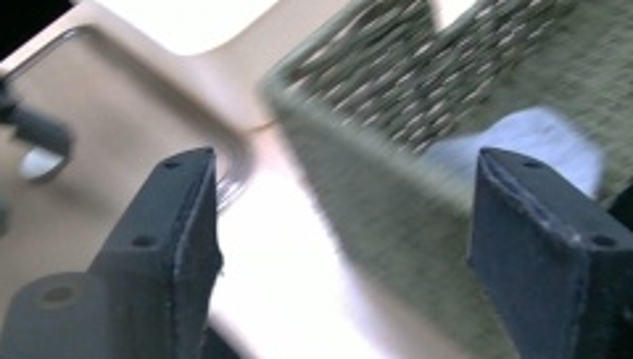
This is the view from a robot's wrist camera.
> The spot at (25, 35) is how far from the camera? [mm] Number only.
1291
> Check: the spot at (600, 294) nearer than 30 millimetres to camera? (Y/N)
N
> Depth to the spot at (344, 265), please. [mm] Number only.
287
